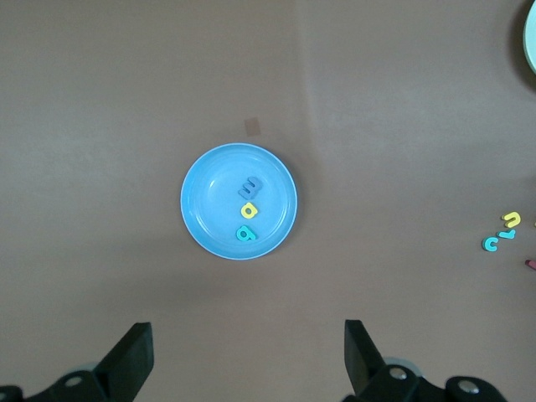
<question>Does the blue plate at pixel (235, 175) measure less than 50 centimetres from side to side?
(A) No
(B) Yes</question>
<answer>B</answer>
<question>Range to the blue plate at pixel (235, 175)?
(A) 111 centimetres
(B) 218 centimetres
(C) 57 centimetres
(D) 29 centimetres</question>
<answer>C</answer>
